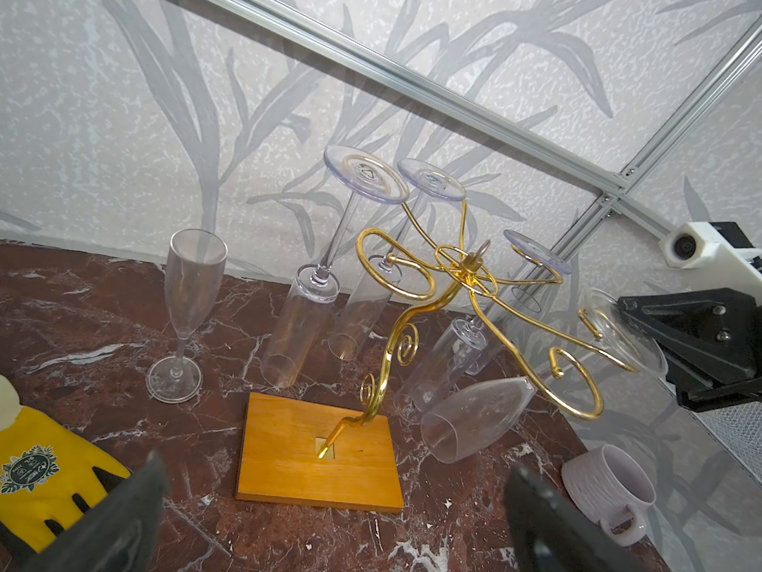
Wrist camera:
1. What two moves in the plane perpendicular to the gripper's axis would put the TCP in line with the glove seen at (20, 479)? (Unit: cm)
27.8 centimeters to the left and 19.3 centimeters down
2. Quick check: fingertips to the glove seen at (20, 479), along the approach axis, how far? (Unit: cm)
roughly 14.0 centimeters
